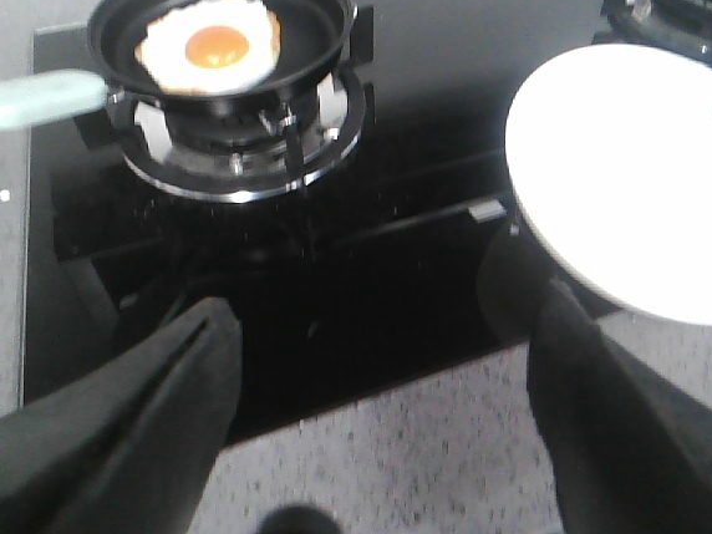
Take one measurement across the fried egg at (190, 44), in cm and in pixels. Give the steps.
Actual size ≈ 8.7 cm
Edge pixels: (141, 44), (279, 44)
Apparent size = 279 - 141 = 138 px
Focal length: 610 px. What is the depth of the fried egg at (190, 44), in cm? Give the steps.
Distance from the camera = focal length · actual size / apparent size = 610 · 8.7 / 138 = 38.5 cm
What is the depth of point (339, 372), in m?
0.317
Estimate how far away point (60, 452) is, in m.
0.066
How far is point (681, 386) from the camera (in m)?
0.319
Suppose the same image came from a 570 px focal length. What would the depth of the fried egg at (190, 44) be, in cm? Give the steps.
Distance from the camera = focal length · actual size / apparent size = 570 · 8.7 / 138 = 35.9 cm
